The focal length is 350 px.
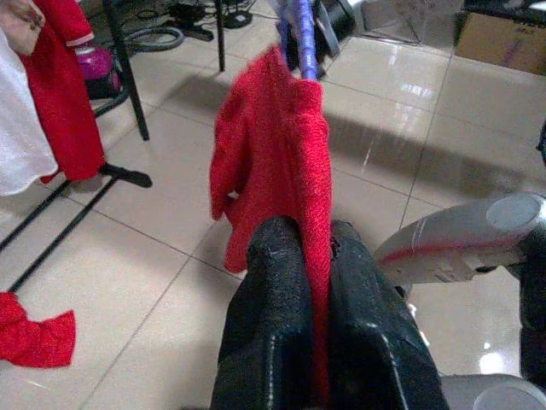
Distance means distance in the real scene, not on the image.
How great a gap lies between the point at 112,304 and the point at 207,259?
0.27 meters

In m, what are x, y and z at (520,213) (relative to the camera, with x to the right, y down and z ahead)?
(0.270, 0.007, 0.383)

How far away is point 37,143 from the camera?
2.827 feet

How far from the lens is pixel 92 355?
843 millimetres

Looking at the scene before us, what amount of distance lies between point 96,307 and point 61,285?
0.13 m

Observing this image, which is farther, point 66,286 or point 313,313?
point 66,286

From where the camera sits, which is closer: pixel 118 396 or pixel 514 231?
pixel 514 231

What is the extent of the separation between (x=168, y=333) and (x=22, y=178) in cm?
53.9

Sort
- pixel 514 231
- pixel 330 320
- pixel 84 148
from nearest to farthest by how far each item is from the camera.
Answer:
pixel 330 320 → pixel 514 231 → pixel 84 148

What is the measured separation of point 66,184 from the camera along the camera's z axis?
113.7 centimetres

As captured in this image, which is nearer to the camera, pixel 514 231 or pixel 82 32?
pixel 514 231

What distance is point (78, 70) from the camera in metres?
0.88

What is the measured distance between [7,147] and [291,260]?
3.278 feet

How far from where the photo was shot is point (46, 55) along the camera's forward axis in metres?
0.79

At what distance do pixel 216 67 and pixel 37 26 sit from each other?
38.14 inches

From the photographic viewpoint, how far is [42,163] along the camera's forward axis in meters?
0.90

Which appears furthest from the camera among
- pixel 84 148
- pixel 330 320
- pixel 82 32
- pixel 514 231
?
pixel 84 148

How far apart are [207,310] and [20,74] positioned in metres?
0.70

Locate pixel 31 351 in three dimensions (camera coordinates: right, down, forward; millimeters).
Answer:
(-585, 344, 827)

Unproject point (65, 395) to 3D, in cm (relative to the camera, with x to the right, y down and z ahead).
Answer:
(-48.3, 43.0, 79.1)

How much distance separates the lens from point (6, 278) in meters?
0.95

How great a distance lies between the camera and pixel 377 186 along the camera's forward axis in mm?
1234

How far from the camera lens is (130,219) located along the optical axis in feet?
3.50
